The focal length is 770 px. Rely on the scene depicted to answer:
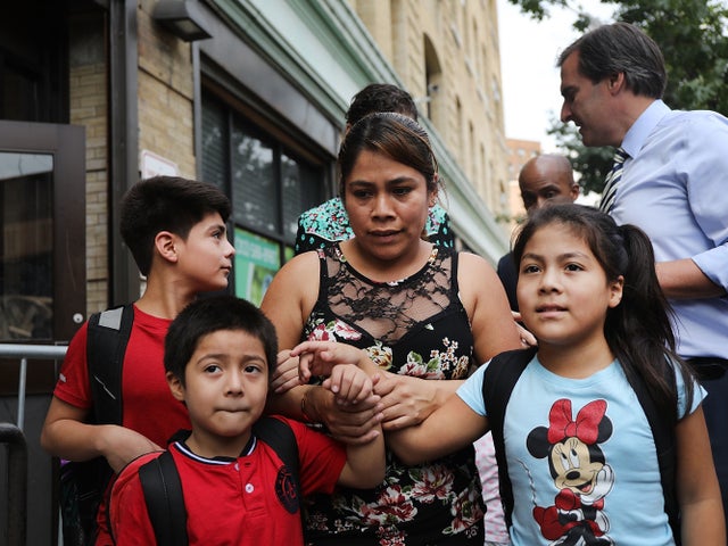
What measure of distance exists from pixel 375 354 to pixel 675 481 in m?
0.84

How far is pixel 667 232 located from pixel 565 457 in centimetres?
93

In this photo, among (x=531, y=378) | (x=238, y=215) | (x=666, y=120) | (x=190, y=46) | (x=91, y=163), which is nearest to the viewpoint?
(x=531, y=378)

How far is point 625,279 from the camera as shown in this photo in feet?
7.06

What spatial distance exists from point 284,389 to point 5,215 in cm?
391

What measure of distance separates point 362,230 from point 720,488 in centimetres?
130

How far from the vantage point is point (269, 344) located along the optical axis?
2077mm

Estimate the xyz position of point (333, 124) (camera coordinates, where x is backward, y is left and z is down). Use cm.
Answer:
(-1011, 40, -196)

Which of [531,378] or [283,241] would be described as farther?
[283,241]

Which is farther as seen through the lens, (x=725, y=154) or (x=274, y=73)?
(x=274, y=73)

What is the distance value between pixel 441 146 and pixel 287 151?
25.1ft

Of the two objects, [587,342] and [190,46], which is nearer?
[587,342]

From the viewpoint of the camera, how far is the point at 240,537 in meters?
1.91

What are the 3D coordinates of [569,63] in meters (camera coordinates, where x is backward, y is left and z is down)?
(-2.96, -0.80, -0.82)

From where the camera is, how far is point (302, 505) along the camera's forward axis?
2.10m

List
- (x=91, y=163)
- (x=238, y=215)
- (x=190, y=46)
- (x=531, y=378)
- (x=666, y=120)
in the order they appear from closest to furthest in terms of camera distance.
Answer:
(x=531, y=378)
(x=666, y=120)
(x=91, y=163)
(x=190, y=46)
(x=238, y=215)

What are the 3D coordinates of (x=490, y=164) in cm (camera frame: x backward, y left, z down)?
(-2741, -456, -390)

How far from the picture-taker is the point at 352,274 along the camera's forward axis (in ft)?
7.00

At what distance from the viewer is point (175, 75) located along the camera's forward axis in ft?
20.3

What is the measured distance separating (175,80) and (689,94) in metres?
6.52

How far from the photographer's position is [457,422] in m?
2.03

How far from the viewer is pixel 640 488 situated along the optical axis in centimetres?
188

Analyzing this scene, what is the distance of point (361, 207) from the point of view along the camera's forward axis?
2100mm
